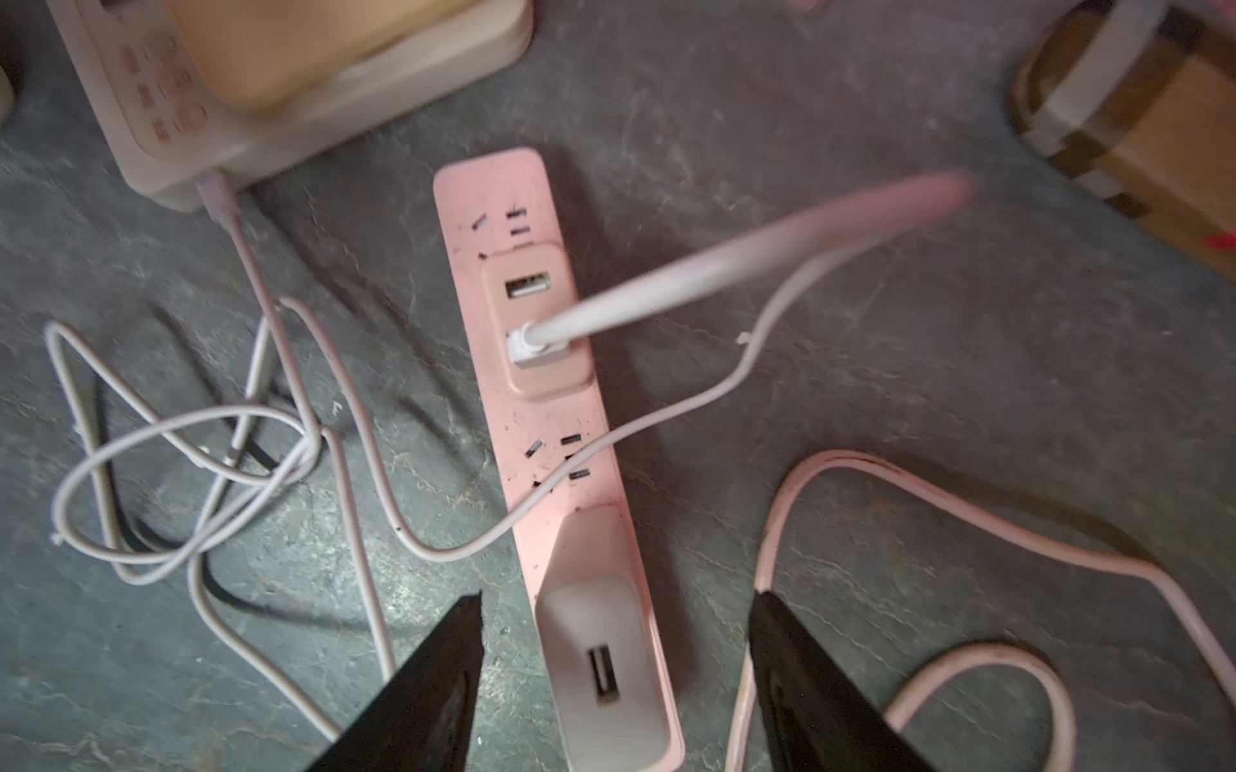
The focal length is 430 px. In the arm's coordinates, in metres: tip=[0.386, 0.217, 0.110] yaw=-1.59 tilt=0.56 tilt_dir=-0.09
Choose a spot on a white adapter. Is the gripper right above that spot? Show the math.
White adapter: at (595, 668)
Where the gripper would land: (610, 606)
Error right in the image ≈ -0.003 m
Error up in the image ≈ -0.014 m
Image right, in the arm's axes = (cos(yaw), sin(yaw)) = (cos(-1.59), sin(-1.59)) = (-0.019, -1.000)
Image up, in the arm's axes = (-sin(yaw), cos(yaw)) = (1.000, -0.019)
Move = error right × image right + error up × image up = -0.003 × (-0.019, -1.000) + (-0.014) × (1.000, -0.019) = (-0.014, 0.003) m
Goal = tip + move = (0.386, 0.217) + (-0.014, 0.003) = (0.372, 0.220) m
Length of the move = √((-0.014)² + 0.003²) = 0.014 m
Lined up (within 0.02 m)? 0.014 < 0.02, so yes
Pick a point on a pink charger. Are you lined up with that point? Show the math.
Pink charger: at (555, 377)
Where the gripper would land: (610, 606)
Error right in the image ≈ -0.015 m
Error up in the image ≈ 0.053 m
Image right, in the arm's axes = (cos(yaw), sin(yaw)) = (cos(-1.59), sin(-1.59)) = (-0.019, -1.000)
Image up, in the arm's axes = (-sin(yaw), cos(yaw)) = (1.000, -0.019)
Move = error right × image right + error up × image up = -0.015 × (-0.019, -1.000) + 0.053 × (1.000, -0.019) = (0.053, 0.014) m
Goal = tip + move = (0.386, 0.217) + (0.053, 0.014) = (0.439, 0.231) m
Length of the move = √(0.053² + 0.014²) = 0.055 m
Lined up (within 0.02 m)? 0.055 ≥ 0.02, so no
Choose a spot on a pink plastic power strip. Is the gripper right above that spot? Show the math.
Pink plastic power strip: at (508, 193)
Where the gripper would land: (610, 606)
Error right in the image ≈ -0.038 m
Error up in the image ≈ 0.123 m
Image right, in the arm's axes = (cos(yaw), sin(yaw)) = (cos(-1.59), sin(-1.59)) = (-0.019, -1.000)
Image up, in the arm's axes = (-sin(yaw), cos(yaw)) = (1.000, -0.019)
Move = error right × image right + error up × image up = -0.038 × (-0.019, -1.000) + 0.123 × (1.000, -0.019) = (0.124, 0.036) m
Goal = tip + move = (0.386, 0.217) + (0.124, 0.036) = (0.510, 0.253) m
Length of the move = √(0.124² + 0.036²) = 0.129 m
Lined up (within 0.02 m)? 0.129 ≥ 0.02, so no
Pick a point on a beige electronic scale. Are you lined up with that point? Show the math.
Beige electronic scale: at (400, 74)
Where the gripper would land: (610, 606)
Error right in the image ≈ -0.085 m
Error up in the image ≈ 0.172 m
Image right, in the arm's axes = (cos(yaw), sin(yaw)) = (cos(-1.59), sin(-1.59)) = (-0.019, -1.000)
Image up, in the arm's axes = (-sin(yaw), cos(yaw)) = (1.000, -0.019)
Move = error right × image right + error up × image up = -0.085 × (-0.019, -1.000) + 0.172 × (1.000, -0.019) = (0.174, 0.082) m
Goal = tip + move = (0.386, 0.217) + (0.174, 0.082) = (0.560, 0.299) m
Length of the move = √(0.174² + 0.082²) = 0.192 m
Lined up (within 0.02 m)? 0.192 ≥ 0.02, so no
